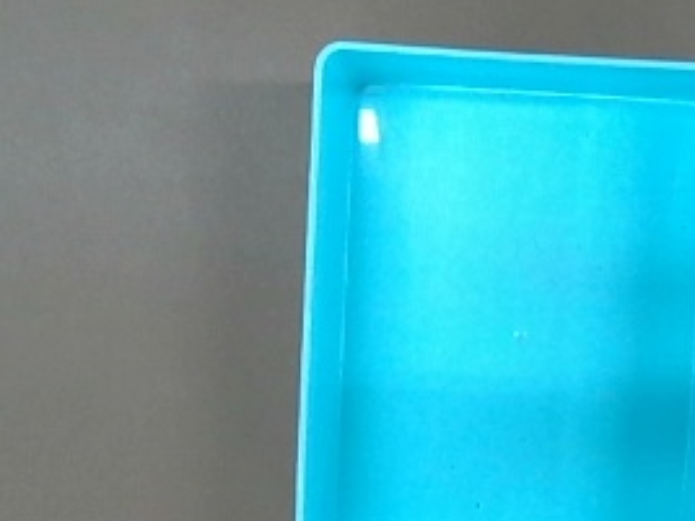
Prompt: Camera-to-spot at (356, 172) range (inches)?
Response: 24.4 in

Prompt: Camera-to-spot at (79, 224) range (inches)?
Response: 25.1 in

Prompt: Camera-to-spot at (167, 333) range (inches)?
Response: 25.1 in

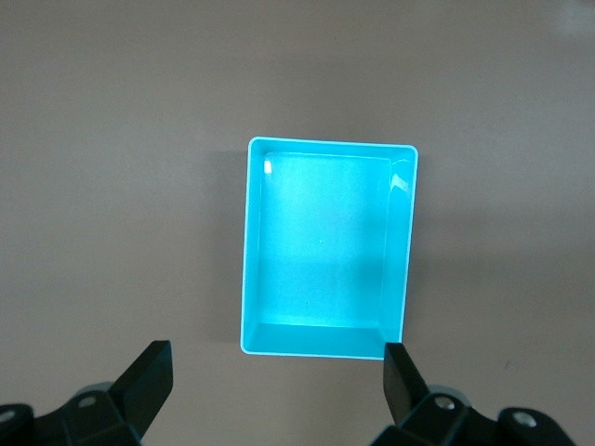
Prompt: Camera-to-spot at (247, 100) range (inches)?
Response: 23.7 in

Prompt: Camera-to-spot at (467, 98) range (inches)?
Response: 23.9 in

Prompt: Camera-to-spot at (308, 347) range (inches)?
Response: 22.1 in

